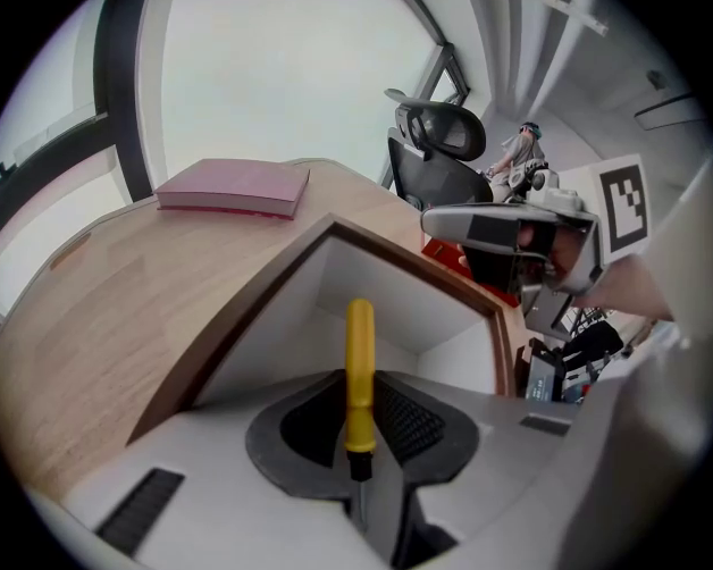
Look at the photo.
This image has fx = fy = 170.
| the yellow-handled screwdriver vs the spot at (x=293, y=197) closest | the yellow-handled screwdriver |
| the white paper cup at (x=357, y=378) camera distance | not visible |
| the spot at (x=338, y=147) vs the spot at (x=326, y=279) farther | the spot at (x=338, y=147) |
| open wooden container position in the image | (x=420, y=268) |
